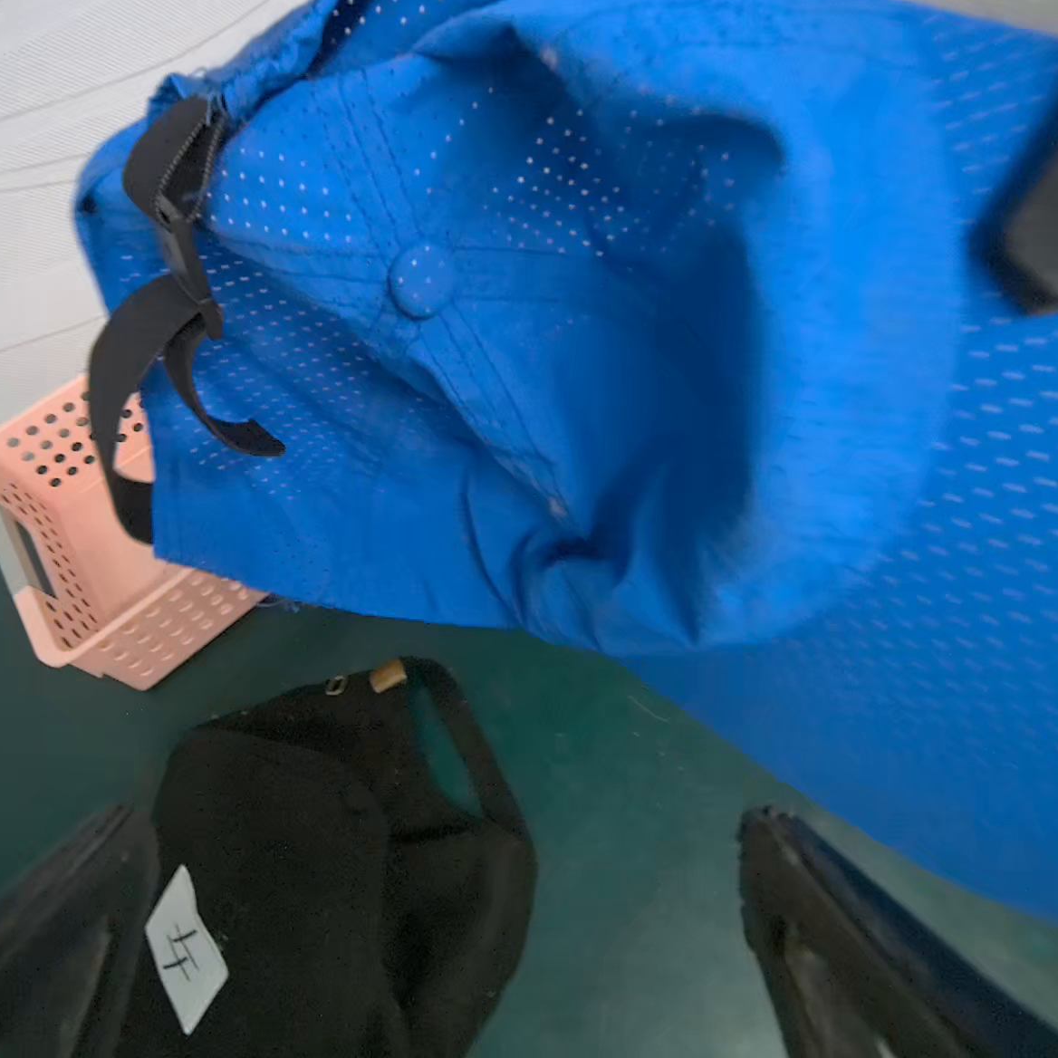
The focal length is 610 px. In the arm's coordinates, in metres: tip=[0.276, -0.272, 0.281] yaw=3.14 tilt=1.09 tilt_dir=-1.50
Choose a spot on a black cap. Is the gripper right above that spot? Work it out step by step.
Black cap: at (300, 866)
Where the gripper would land: (511, 917)
Offset right in the picture ~ -0.089 m
Offset up in the picture ~ 0.017 m
Picture right, in the arm's axes = (cos(yaw), sin(yaw)) = (cos(3.14), sin(3.14)) = (-1.000, 0.002)
Picture up, in the arm's axes = (-sin(yaw), cos(yaw)) = (-0.002, -1.000)
Move = offset right * picture right + offset up * picture up = -0.089 * (-1.000, 0.002) + 0.017 * (-0.002, -1.000) = (0.089, -0.017) m
New position = tip + move = (0.276, -0.272) + (0.089, -0.017) = (0.365, -0.289) m
Distance to move = sqrt(0.089**2 + (-0.017)**2) = 0.091 m
Lined up (within 0.02 m)? 0.091 >= 0.02, so no
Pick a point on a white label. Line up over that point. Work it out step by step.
White label: at (187, 950)
Where the gripper would land: (511, 917)
Offset right in the picture ~ -0.142 m
Offset up in the picture ~ -0.012 m
Picture right, in the arm's axes = (cos(yaw), sin(yaw)) = (cos(3.14), sin(3.14)) = (-1.000, 0.002)
Picture up, in the arm's axes = (-sin(yaw), cos(yaw)) = (-0.002, -1.000)
Move = offset right * picture right + offset up * picture up = -0.142 * (-1.000, 0.002) + (-0.012) * (-0.002, -1.000) = (0.142, 0.012) m
New position = tip + move = (0.276, -0.272) + (0.142, 0.012) = (0.418, -0.260) m
Distance to move = sqrt(0.142**2 + 0.012**2) = 0.143 m
Lined up already (within 0.02 m)? 0.143 >= 0.02, so no
